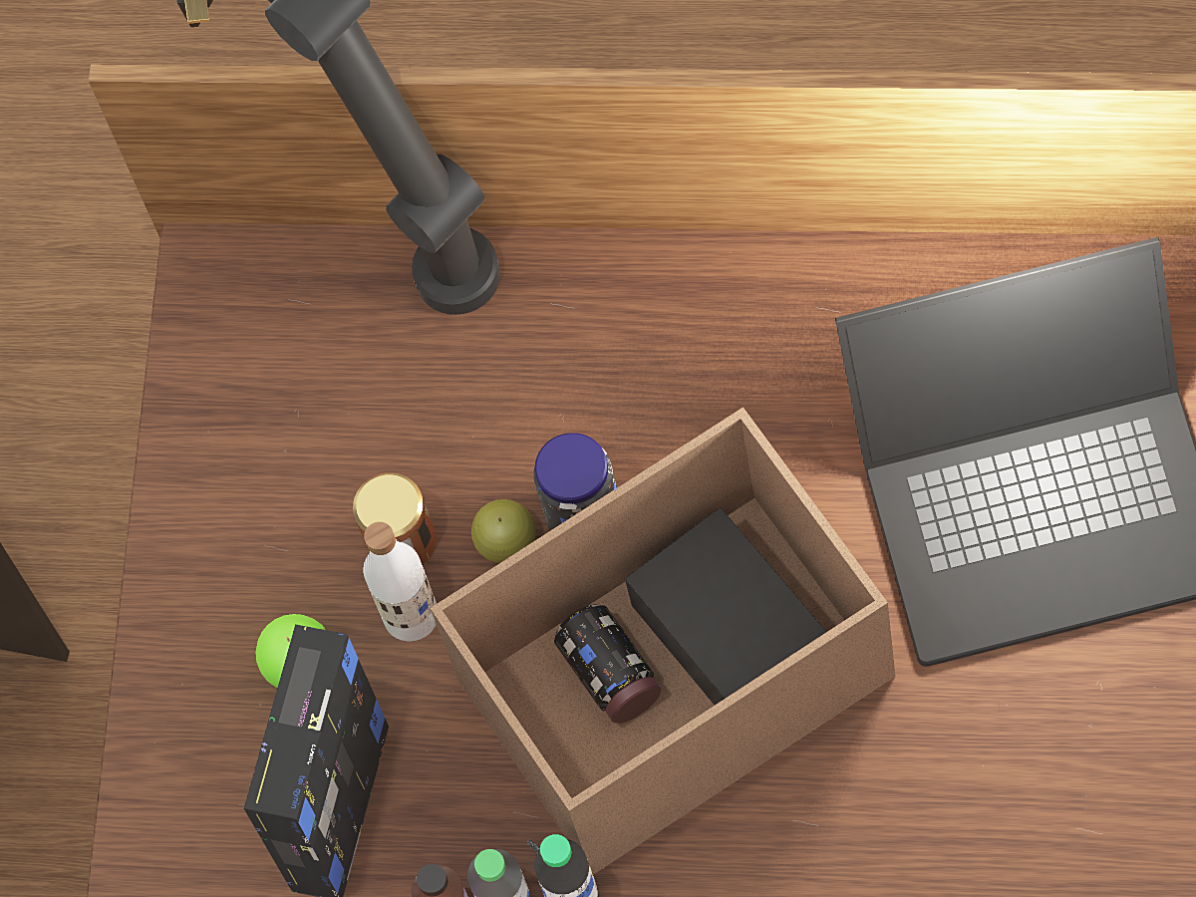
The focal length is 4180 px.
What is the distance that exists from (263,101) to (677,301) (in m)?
0.517

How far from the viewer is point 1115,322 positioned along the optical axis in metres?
4.372

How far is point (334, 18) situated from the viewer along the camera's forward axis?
4150 millimetres

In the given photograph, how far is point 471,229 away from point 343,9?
48.8 cm

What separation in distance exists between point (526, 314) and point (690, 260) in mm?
188

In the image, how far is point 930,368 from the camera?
4.372 m

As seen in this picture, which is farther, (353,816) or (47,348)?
(47,348)

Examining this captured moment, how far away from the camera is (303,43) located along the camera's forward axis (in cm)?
415.9

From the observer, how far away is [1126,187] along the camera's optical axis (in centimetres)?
443.4

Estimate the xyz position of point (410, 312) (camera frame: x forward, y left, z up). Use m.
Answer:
(4.590, 0.206, 0.149)

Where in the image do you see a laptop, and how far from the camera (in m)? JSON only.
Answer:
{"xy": [1028, 450], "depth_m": 4.441}

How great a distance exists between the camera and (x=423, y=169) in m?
4.352

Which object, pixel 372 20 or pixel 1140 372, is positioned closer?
pixel 1140 372

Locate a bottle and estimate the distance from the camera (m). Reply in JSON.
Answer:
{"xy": [496, 875], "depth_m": 4.198}

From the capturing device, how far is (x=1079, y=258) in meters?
4.314

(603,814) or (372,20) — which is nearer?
(603,814)

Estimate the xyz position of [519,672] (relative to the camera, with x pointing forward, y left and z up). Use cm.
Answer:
(441.2, 8.2, -23.6)

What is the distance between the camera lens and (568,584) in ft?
14.283

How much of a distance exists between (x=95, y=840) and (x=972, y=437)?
1.019 m
